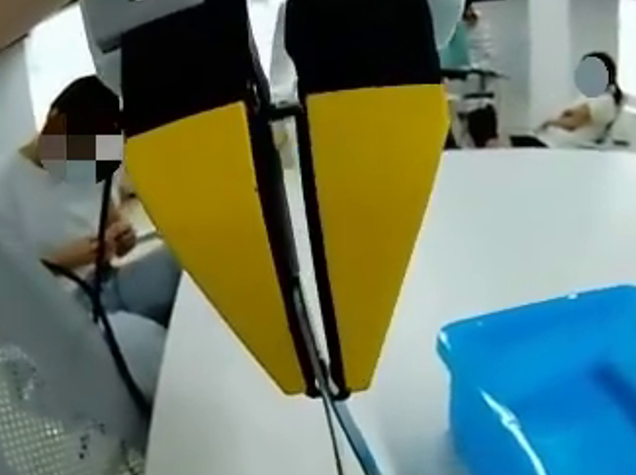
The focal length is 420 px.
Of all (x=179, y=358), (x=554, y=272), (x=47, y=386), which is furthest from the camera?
(x=554, y=272)

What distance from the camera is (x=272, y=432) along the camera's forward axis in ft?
0.599

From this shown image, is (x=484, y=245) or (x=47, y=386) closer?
(x=47, y=386)

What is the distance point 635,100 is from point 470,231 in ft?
17.202

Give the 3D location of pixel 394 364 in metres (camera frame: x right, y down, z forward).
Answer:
(0.042, 0.070, 0.217)

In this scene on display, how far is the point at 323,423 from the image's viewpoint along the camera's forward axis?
0.184 metres

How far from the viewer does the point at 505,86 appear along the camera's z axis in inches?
161.61

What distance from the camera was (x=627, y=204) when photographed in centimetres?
43.4

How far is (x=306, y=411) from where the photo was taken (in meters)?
0.193

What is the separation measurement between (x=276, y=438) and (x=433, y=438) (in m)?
0.075

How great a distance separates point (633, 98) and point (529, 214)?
16.880ft

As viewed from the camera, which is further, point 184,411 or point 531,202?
point 531,202

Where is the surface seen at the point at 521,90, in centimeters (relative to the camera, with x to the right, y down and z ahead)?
(216.6, -178.4, 408.5)

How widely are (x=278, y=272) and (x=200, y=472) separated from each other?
0.515 feet

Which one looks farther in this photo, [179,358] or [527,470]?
[179,358]

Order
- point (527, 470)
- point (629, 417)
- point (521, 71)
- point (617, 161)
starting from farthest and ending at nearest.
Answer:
point (521, 71) > point (617, 161) > point (629, 417) > point (527, 470)

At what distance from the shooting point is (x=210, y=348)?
0.256 m

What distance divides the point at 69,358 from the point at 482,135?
8.331ft

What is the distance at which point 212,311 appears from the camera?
0.989ft

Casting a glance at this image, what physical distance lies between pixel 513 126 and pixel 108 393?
4.812 metres

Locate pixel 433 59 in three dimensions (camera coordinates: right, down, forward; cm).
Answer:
(1.5, -2.7, 5.5)

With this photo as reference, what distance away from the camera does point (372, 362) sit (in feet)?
0.191

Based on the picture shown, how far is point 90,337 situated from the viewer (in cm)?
21.3
